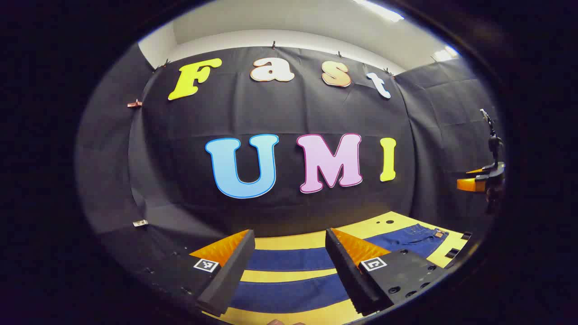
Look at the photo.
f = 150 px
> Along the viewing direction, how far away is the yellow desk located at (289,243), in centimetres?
57.4 centimetres
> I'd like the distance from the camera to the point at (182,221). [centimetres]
51.5 centimetres
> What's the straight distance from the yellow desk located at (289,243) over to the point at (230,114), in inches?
27.8 inches
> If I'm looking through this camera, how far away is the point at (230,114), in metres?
0.549 metres
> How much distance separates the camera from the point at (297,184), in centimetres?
63.1 centimetres
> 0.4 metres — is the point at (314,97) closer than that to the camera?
no
